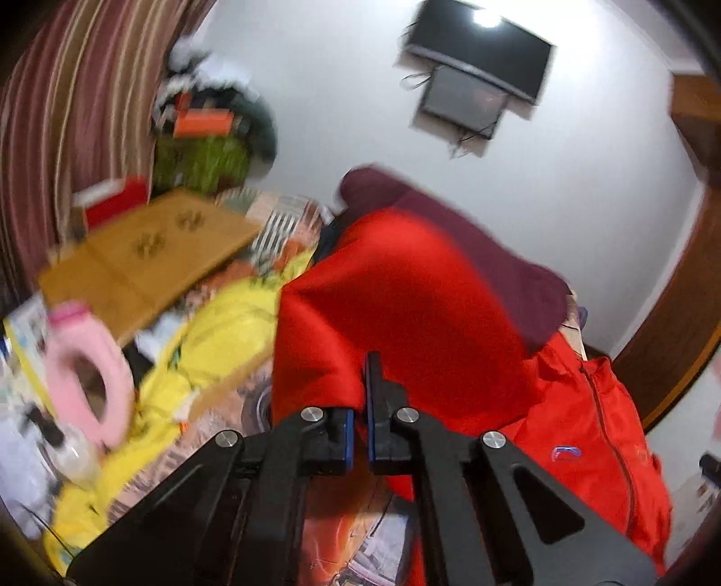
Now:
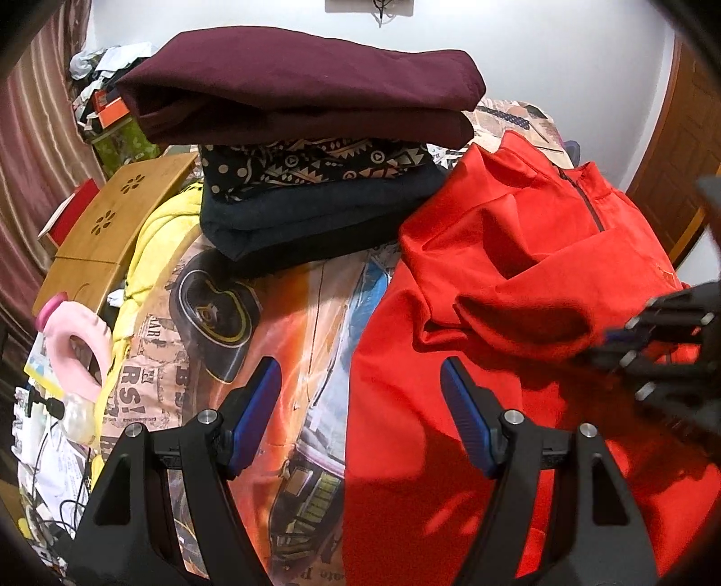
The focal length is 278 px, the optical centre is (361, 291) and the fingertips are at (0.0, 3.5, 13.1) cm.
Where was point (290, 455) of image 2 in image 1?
[341, 571]
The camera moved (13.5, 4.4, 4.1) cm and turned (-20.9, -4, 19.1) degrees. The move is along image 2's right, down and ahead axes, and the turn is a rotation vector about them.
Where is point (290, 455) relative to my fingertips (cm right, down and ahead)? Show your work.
In image 1: (341, 571)
Lens distortion: too large to triangulate
Estimated depth ≈ 20.0 cm
Right of the camera ≈ -6.0 cm
Down from the camera ≈ 14.0 cm
Offset = (right, down, depth) − fingertips = (-6.0, 14.0, 20.0) − (0.0, 3.5, 13.1) = (-6.0, 10.5, 6.9) cm
Would the fingertips close on that exact spot? no
